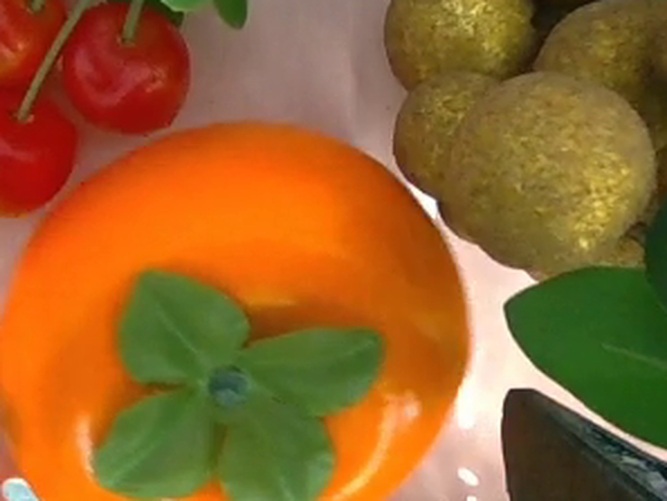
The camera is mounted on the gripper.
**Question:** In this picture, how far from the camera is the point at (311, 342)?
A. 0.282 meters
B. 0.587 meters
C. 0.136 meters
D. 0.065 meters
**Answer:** C

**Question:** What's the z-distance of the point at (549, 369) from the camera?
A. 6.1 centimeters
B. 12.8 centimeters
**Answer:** B

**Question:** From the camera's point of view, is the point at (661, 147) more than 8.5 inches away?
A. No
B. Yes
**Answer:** A

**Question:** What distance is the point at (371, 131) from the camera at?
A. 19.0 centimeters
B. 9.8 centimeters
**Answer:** A

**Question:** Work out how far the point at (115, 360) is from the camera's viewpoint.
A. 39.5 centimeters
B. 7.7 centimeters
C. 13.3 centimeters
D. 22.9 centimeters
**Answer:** C

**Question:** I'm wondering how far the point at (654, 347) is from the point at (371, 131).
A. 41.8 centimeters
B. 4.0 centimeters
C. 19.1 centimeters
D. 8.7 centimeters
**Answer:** D

